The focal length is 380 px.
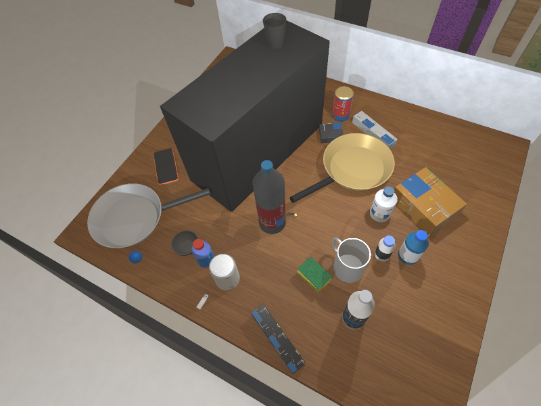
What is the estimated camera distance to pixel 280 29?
3.496ft

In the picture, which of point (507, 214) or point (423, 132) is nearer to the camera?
point (507, 214)

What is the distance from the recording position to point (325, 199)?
1.267m

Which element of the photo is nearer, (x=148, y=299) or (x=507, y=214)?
(x=507, y=214)

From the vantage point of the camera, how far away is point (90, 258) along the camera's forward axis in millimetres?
1198

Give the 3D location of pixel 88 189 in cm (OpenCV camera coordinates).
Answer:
(-110.1, -8.0, 228.4)

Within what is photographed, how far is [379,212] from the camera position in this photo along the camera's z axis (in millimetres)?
1164

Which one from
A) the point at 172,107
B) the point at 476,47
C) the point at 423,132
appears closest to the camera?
the point at 172,107

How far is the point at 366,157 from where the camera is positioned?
4.406 ft

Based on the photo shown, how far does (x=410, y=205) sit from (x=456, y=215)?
0.157 metres

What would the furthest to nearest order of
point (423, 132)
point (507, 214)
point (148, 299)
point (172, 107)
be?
point (148, 299), point (423, 132), point (507, 214), point (172, 107)

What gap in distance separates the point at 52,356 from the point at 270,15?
178.6 centimetres

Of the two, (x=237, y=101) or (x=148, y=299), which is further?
(x=148, y=299)

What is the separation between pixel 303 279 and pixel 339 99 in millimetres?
655

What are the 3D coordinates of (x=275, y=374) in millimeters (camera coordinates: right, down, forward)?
(23, 776, 1705)

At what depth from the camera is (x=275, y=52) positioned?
1117 millimetres

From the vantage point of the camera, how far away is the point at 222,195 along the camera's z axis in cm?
119.2

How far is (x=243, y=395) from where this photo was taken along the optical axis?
1.667m

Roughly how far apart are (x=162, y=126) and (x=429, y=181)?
0.994m

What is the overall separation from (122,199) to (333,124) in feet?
2.627

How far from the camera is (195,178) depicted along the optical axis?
4.157ft

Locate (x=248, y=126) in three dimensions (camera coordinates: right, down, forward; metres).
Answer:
(-0.061, -0.211, 1.043)

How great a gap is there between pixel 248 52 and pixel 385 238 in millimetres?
678
